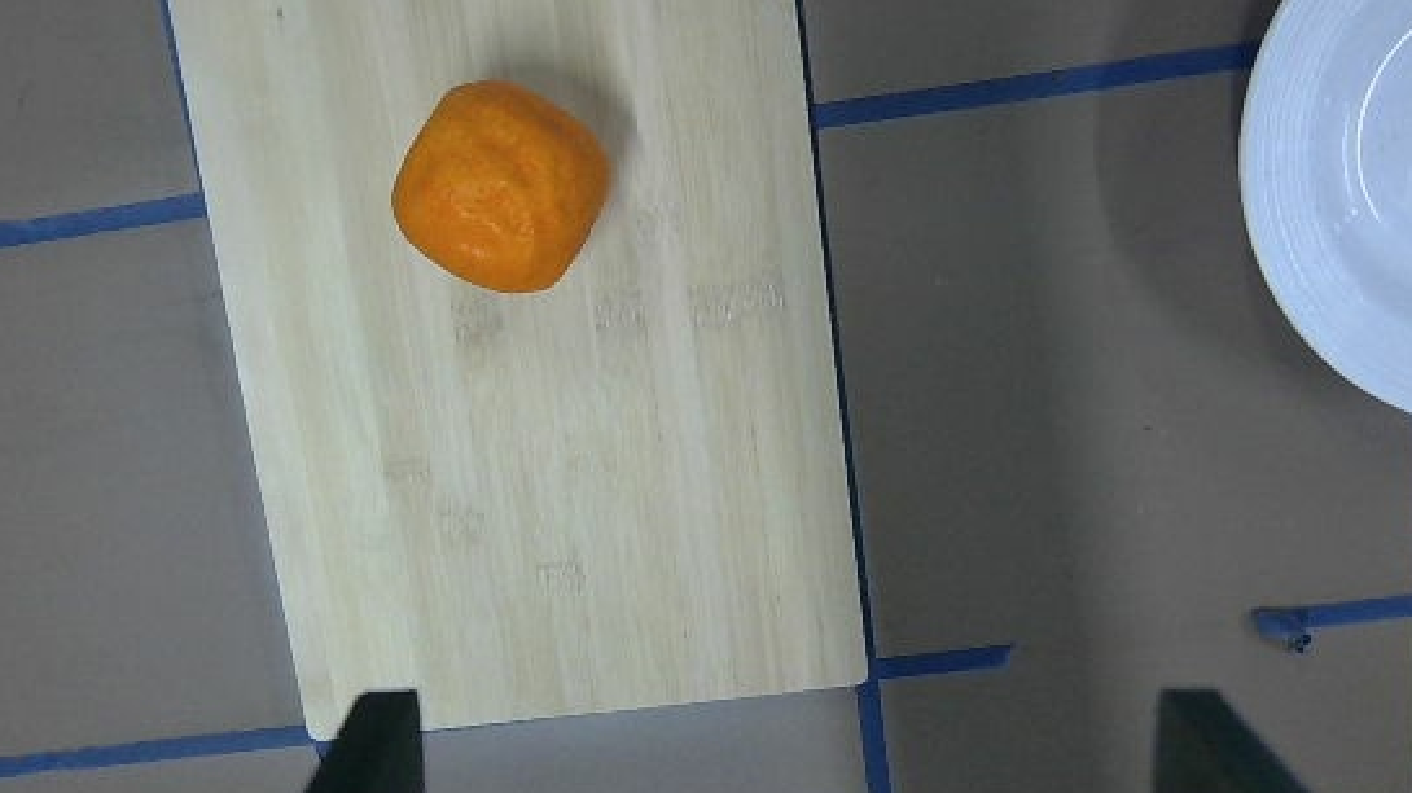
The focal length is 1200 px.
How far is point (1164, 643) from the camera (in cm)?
50.9
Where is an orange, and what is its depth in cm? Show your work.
Position in the image: (503, 180)
Opposite edges: (418, 137), (585, 237)
Size in pixels = √((585 - 418)² + (237 - 137)²) = 195 px
Actual size ≈ 6.6 cm
Depth = focal length × actual size / size in pixels = 1200 × 6.6 / 195 = 40.6 cm
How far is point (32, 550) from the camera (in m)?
0.518
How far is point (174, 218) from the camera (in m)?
0.492
